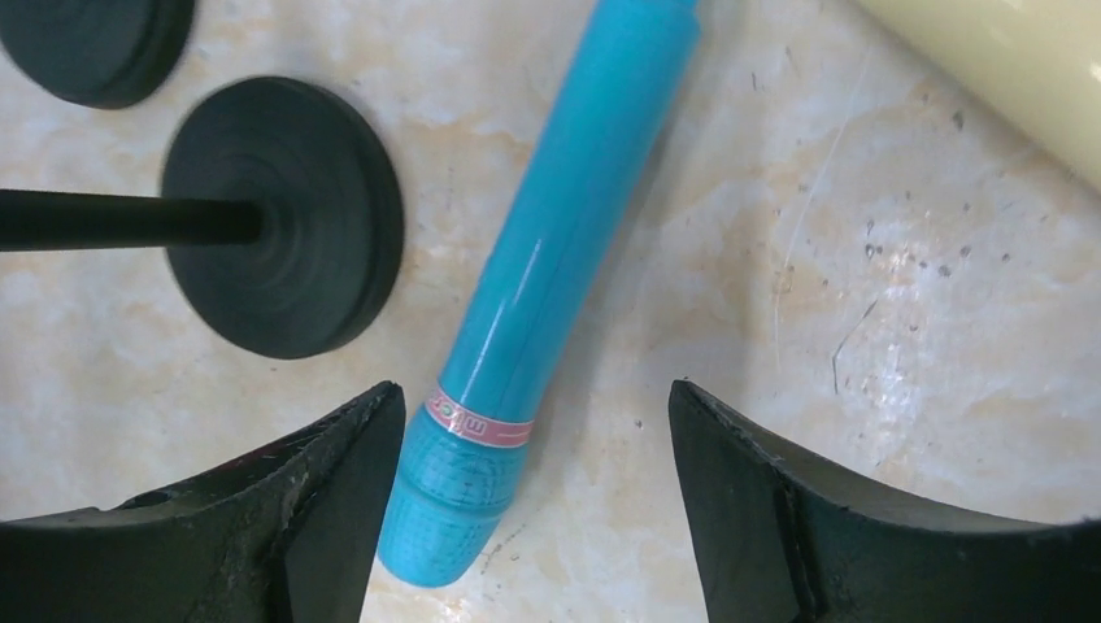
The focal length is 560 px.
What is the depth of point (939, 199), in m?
0.160
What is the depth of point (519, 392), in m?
0.175
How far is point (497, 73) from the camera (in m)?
0.195
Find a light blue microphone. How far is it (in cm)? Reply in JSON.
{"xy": [464, 451], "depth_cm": 17.6}
